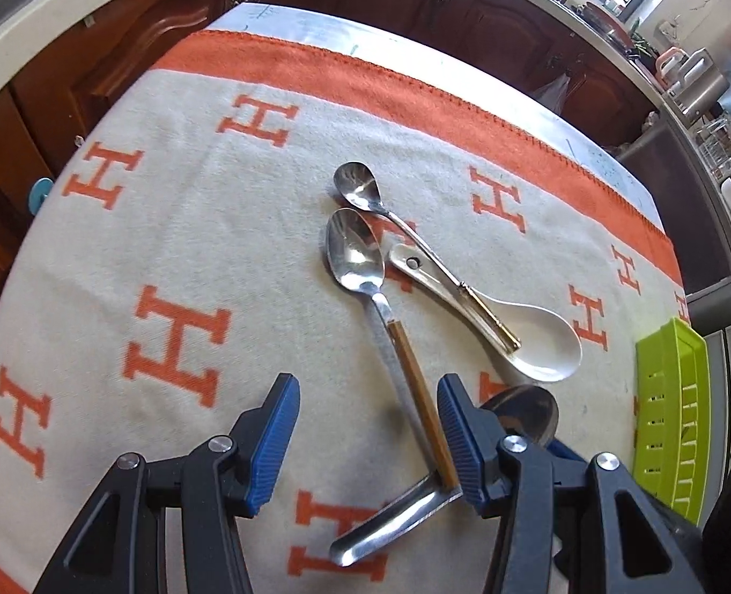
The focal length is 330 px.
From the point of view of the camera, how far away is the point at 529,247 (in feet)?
0.688

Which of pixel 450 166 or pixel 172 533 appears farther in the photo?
pixel 450 166

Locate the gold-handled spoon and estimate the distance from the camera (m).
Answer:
(416, 378), 0.146 m

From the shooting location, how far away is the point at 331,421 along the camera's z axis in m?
0.137

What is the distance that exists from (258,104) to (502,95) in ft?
0.877

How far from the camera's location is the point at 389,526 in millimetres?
113

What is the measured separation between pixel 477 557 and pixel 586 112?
3.698 ft

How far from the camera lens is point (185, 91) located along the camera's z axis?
0.571 feet

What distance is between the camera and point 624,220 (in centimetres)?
28.5

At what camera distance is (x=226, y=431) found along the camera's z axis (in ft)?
0.401

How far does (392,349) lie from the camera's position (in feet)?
0.512

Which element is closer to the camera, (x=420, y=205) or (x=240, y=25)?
(x=420, y=205)

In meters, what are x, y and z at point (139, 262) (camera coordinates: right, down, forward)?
(-0.110, -0.016, 0.133)

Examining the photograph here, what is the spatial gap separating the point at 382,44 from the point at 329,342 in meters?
0.303

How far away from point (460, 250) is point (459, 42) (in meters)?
0.833

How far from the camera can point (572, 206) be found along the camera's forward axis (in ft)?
0.820

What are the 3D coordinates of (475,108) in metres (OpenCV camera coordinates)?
(0.101, -0.174, 0.256)

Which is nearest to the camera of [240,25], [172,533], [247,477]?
[247,477]
